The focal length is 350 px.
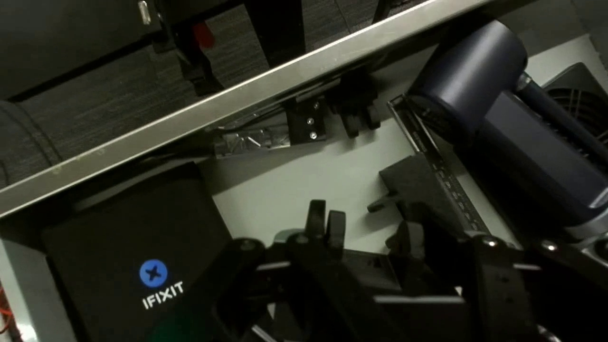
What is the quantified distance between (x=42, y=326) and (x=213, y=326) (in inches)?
10.12

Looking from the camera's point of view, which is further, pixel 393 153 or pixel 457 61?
pixel 393 153

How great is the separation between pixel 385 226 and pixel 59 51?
33.3 centimetres

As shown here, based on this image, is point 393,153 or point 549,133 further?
point 393,153

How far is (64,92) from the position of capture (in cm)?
117.4

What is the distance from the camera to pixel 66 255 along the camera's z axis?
0.886 ft

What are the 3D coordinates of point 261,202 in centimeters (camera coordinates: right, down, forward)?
(-3.9, 2.6, 30.5)

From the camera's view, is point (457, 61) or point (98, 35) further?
point (98, 35)

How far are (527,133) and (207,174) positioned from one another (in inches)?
9.93

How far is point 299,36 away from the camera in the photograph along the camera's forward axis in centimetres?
61.9

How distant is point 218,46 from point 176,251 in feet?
3.341

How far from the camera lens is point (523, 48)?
0.823 feet

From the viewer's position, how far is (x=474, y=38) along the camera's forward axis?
0.823 ft

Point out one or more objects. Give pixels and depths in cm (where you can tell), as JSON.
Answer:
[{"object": "black box", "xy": [128, 238], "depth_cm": 27.2}, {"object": "black bracket", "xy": [418, 183], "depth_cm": 26.4}, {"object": "dark block", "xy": [367, 268]}]

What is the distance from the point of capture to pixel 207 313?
89mm

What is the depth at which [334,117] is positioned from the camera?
30.1cm

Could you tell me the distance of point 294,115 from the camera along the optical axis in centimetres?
29.0

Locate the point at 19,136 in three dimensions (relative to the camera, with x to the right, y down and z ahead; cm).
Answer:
(-95.5, -12.3, 116.6)
